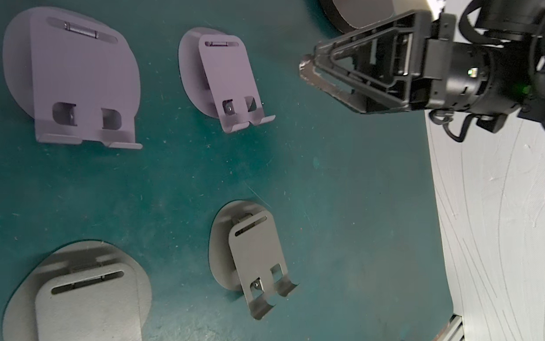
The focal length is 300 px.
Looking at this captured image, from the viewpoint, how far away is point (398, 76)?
9.23 inches

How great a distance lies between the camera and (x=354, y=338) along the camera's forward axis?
1.266ft

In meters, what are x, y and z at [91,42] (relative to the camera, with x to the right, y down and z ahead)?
(-0.123, -0.081, 0.208)

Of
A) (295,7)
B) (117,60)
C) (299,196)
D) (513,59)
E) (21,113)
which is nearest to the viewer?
(21,113)

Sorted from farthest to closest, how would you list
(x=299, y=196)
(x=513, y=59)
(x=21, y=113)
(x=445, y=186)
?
1. (x=445, y=186)
2. (x=299, y=196)
3. (x=513, y=59)
4. (x=21, y=113)

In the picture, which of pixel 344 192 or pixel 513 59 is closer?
pixel 513 59

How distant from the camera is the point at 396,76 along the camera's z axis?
0.771 ft

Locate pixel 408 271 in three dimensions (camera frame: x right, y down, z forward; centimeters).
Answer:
(23.9, 16.7, 50.6)

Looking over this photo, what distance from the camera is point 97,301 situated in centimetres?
18.6

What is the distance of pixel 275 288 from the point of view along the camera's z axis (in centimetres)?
28.4

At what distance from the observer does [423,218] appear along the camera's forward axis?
572 mm

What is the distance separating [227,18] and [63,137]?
0.654ft

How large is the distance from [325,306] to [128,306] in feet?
0.785

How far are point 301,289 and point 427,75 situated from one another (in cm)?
23.5

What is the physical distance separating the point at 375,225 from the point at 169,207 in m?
0.325

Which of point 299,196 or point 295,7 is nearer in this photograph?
point 299,196

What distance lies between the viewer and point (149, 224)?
233mm

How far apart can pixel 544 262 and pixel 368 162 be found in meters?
0.410

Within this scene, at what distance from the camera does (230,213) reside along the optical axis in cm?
28.3

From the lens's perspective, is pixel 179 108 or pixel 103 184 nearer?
pixel 103 184

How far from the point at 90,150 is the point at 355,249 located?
33.8 centimetres

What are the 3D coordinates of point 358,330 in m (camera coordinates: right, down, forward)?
(0.120, 0.208, 0.393)

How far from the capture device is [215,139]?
28.4 cm
